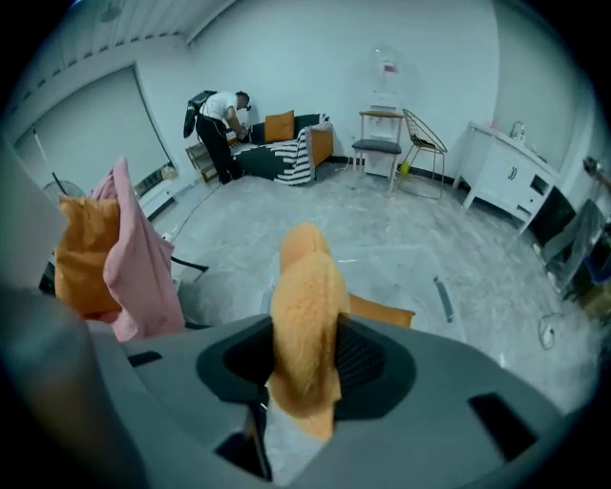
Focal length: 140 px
Input: Depth reading at pixel x=398, y=150 in feet? Return JSON.
Output: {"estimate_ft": 2.8}
Input: Depth reading at pixel x=415, y=167 in feet? Return JSON.
Output: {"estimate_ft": 4.4}
Input: Depth reading at pixel x=183, y=151 in feet? Return JSON.
Output: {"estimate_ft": 5.8}
Input: Depth reading at pixel x=193, y=152 in feet? Return JSON.
Output: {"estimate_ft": 6.2}
Input: Depth reading at pixel x=234, y=292 in feet? Return JSON.
Output: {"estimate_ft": 2.5}
Input: Depth reading at pixel x=242, y=192 in feet? Return JSON.
Output: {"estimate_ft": 5.2}
Input: Distance between pixel x=183, y=151 and pixel x=346, y=188 please
In feet, please. Return JSON.
Output: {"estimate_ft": 8.9}
